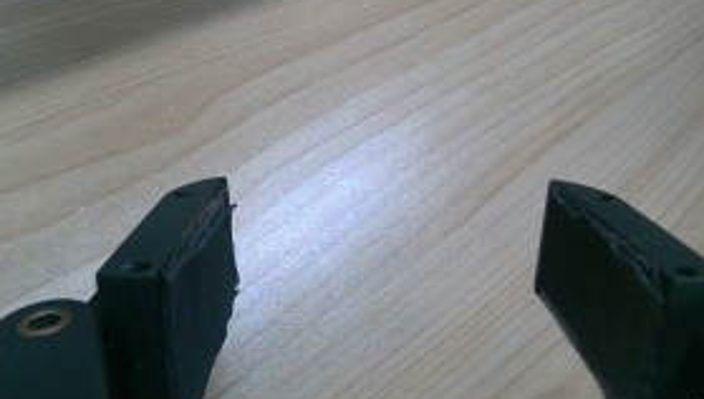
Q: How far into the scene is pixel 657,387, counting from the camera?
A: From where the picture was taken, pixel 657,387 is about 75 mm away.
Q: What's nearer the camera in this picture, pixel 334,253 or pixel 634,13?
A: Measured from the camera, the closer of pixel 334,253 and pixel 634,13 is pixel 334,253.
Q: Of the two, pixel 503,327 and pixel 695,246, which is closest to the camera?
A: Of the two, pixel 503,327 and pixel 695,246, the one nearest the camera is pixel 503,327.
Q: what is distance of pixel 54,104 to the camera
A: The depth of pixel 54,104 is 150 mm.
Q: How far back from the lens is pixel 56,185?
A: The estimated depth of pixel 56,185 from the camera is 139 mm.
